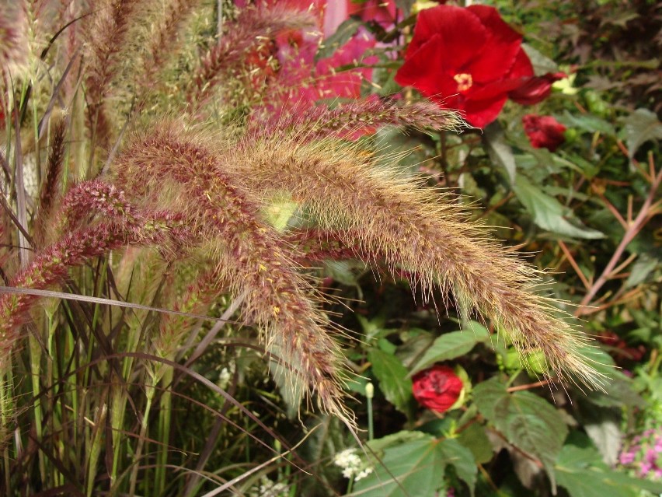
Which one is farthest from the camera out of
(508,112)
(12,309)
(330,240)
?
(508,112)

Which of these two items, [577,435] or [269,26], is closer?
[269,26]

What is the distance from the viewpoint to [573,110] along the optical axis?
119 cm

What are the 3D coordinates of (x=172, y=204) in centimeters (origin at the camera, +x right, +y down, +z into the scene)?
(-10, -3, 39)

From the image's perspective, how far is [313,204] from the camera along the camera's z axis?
16.1 inches

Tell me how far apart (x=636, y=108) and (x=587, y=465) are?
682 mm

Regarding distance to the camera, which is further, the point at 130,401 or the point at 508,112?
the point at 508,112

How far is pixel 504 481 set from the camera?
0.84 meters

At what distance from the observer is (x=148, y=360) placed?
47 centimetres

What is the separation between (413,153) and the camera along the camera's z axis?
738 millimetres

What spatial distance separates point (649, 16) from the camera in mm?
1123

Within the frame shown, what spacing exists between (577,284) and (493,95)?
682 mm

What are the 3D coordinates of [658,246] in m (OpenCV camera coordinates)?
(0.57, 0.00, 1.05)

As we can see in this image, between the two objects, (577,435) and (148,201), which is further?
(577,435)

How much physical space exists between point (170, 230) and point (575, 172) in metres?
1.01

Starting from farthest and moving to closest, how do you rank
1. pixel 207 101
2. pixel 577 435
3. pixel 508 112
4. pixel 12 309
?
pixel 508 112, pixel 577 435, pixel 207 101, pixel 12 309

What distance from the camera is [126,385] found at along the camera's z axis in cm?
45

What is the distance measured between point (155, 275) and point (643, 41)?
1082 mm

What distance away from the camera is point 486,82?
66 cm

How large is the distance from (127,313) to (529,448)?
434 mm

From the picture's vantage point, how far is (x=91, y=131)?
528mm

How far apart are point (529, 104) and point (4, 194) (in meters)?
0.54

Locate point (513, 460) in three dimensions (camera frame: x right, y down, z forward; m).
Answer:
(0.24, 0.27, 0.78)
